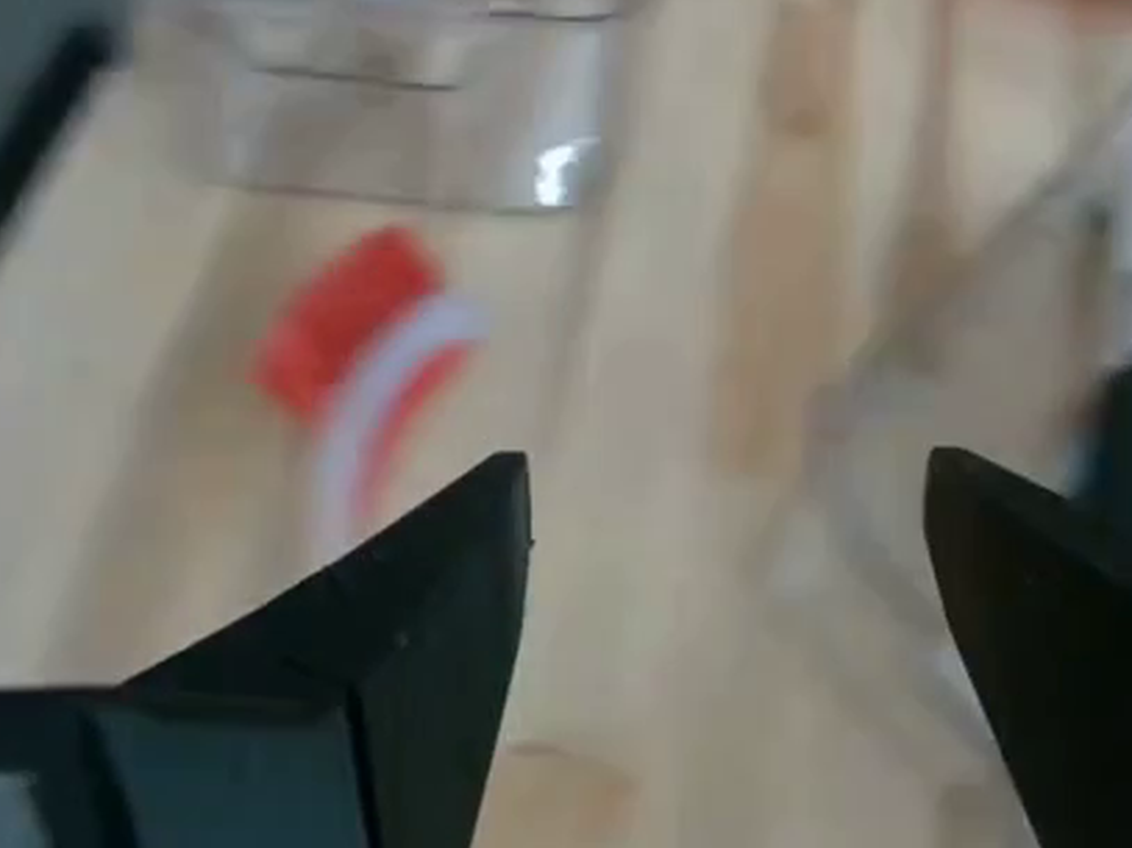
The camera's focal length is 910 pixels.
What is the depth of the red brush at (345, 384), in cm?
27.8
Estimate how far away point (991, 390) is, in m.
0.317
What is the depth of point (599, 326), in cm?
30.3
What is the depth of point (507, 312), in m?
0.300
